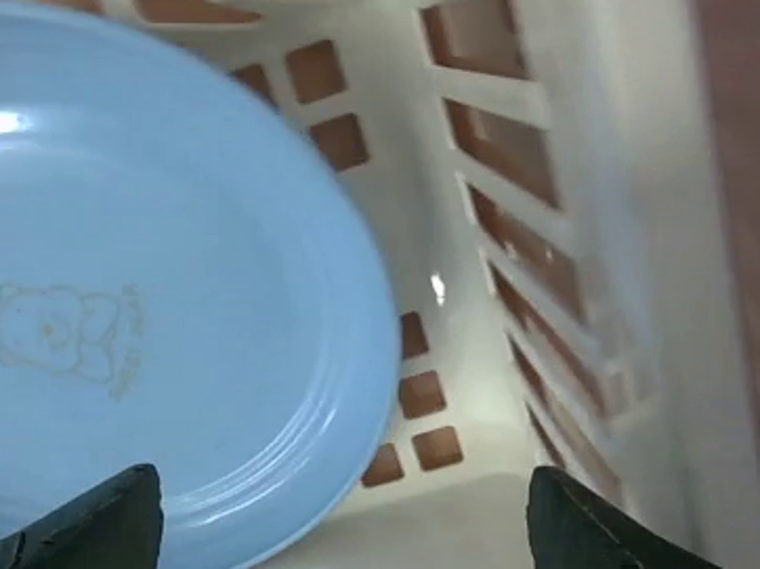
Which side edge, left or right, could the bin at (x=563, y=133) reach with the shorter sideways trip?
Right

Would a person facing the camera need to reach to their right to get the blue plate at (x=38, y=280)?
Yes

